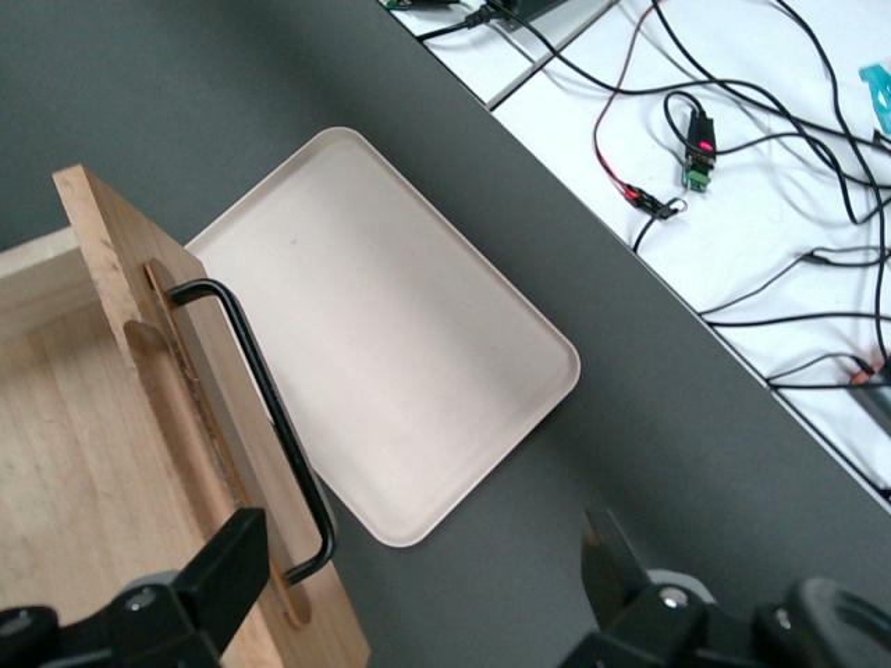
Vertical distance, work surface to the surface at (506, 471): 0.0 inches
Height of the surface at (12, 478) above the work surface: 8.3 inches
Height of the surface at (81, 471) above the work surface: 8.2 inches
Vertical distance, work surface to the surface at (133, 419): 8.2 inches
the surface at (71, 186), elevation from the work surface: 11.9 inches
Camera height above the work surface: 21.5 inches
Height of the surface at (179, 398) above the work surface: 11.1 inches
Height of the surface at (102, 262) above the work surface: 11.9 inches
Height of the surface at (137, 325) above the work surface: 11.7 inches
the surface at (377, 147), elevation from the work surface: 0.0 inches
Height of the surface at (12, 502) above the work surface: 8.3 inches
